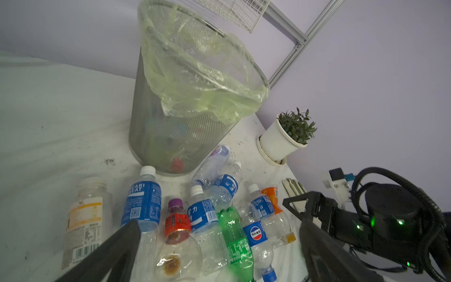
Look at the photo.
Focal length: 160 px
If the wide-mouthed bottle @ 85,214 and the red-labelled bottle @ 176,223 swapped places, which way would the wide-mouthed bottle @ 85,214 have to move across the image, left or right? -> Right
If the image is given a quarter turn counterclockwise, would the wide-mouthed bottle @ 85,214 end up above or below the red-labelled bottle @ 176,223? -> Below
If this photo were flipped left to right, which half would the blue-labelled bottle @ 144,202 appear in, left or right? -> Right
